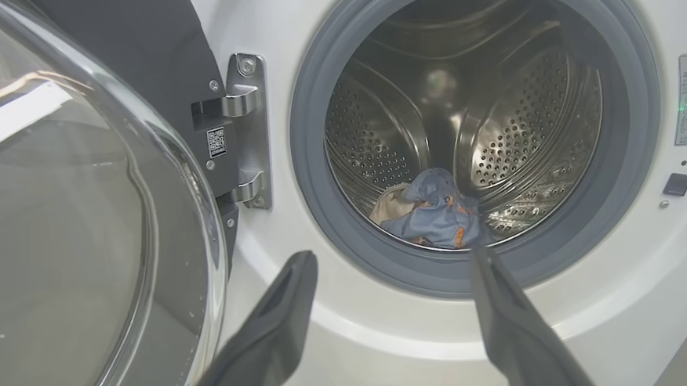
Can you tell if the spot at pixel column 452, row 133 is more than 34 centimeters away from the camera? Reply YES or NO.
YES
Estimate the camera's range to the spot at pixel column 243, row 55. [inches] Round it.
approximately 12 inches
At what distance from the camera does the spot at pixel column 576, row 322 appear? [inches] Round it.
approximately 15 inches
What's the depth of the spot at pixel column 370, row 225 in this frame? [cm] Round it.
approximately 43 centimeters
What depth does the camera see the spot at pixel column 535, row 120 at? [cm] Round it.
approximately 58 centimeters
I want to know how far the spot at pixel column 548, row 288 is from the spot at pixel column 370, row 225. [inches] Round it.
approximately 8 inches
